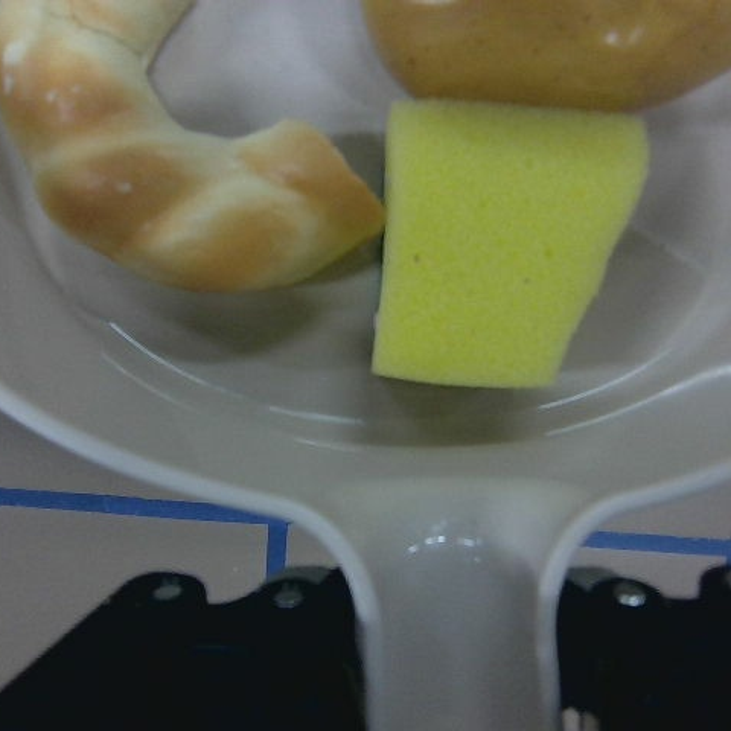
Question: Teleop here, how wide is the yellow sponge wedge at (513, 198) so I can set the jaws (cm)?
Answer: About 4.7cm.

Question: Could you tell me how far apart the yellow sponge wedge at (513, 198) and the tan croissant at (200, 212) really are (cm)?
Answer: About 6.4cm.

